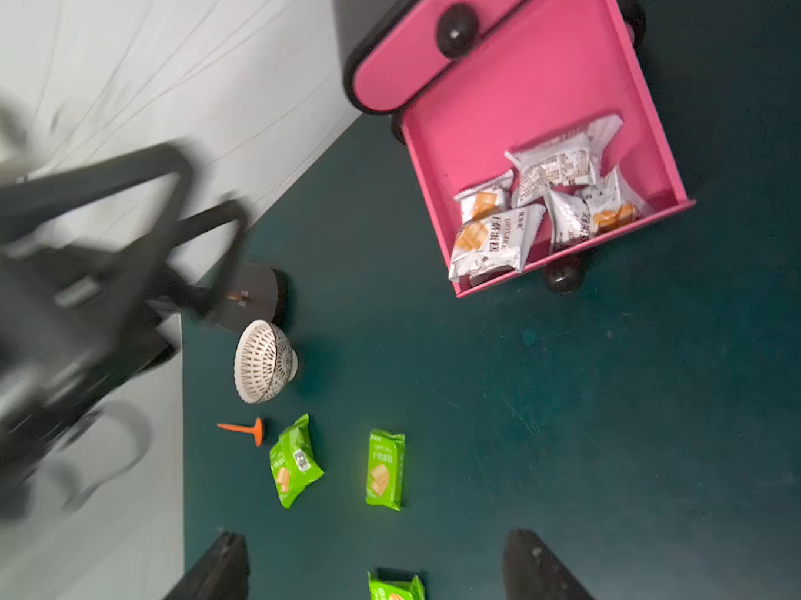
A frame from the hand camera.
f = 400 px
Prompt: Sorting by position in the frame with the highest in the image listed first, which of the white cookie packet at (493, 243) or the round black knob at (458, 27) comes first?
Response: The round black knob.

Prompt: Which of the white cookie packet at (493, 243) or the round black knob leaves more empty space between itself and the top of the image?
Response: The white cookie packet.

